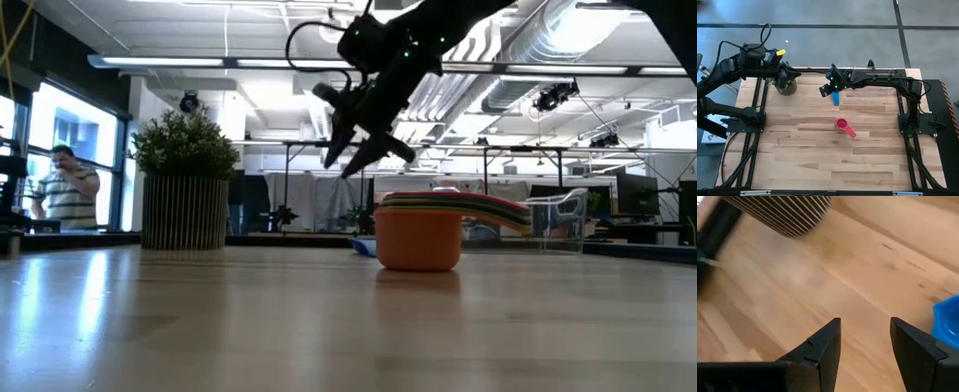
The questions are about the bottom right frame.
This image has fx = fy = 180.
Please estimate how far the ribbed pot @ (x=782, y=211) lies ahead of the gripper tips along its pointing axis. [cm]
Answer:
approximately 17.3 centimetres
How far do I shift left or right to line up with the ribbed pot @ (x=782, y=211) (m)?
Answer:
0.106 metres left
